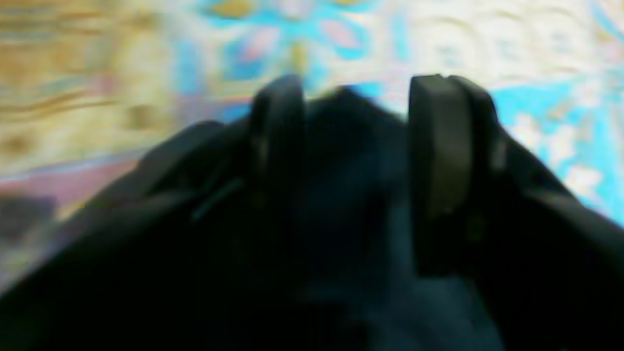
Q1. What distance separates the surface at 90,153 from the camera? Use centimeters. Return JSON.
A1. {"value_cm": 15.6}

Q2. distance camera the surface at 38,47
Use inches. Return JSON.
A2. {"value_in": 6.1}

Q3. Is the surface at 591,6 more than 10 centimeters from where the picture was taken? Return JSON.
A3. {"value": true}

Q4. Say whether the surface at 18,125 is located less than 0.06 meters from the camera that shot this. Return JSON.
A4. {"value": false}

